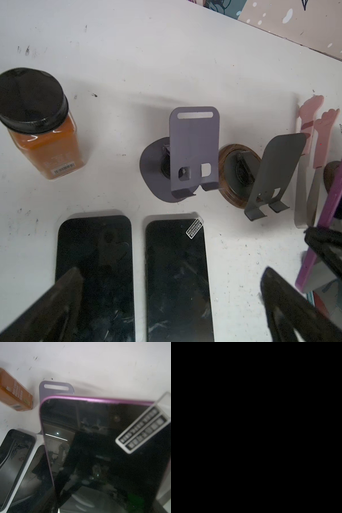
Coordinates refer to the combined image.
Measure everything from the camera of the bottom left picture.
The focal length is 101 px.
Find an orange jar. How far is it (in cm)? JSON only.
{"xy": [6, 388], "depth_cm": 18.9}
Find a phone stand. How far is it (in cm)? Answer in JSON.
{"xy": [56, 387], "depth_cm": 16.1}
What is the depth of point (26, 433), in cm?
23.7
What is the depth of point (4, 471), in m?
0.209
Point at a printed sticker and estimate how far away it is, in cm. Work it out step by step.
Position in the image: (148, 424)
Opposite edges: (140, 414), (157, 432)
Span in the image = sqrt((157 - 140)**2 + (432 - 414)**2) = 25 px
Physical span ~ 1.1 cm
Depth = focal length * physical span / span in the image = 101 * 1.1 / 25 = 4.4 cm
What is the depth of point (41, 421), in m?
0.056
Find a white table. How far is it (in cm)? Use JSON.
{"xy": [110, 365], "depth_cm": 27.1}
